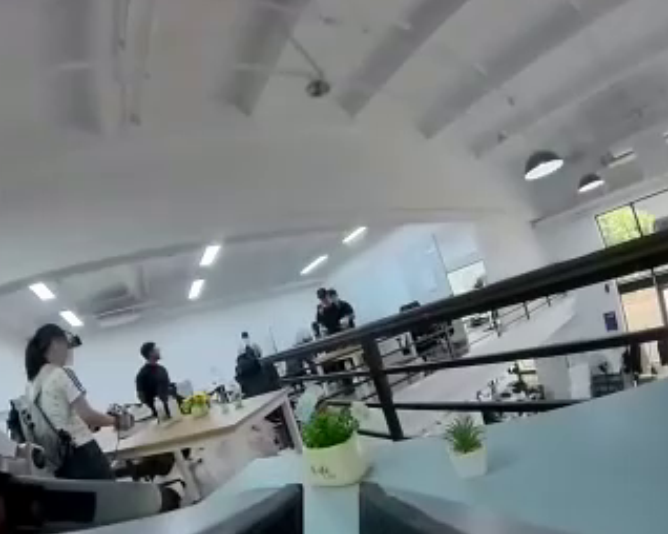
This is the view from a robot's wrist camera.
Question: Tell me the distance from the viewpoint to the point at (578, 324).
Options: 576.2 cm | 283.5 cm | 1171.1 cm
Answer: 576.2 cm

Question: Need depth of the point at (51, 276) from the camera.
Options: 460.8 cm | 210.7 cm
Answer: 210.7 cm

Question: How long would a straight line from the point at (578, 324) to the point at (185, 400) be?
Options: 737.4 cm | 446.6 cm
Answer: 737.4 cm

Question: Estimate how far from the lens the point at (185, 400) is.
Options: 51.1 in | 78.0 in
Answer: 78.0 in

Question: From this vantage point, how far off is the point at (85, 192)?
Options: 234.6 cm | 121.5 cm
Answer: 234.6 cm

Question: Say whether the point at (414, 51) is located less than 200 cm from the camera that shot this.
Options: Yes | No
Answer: No

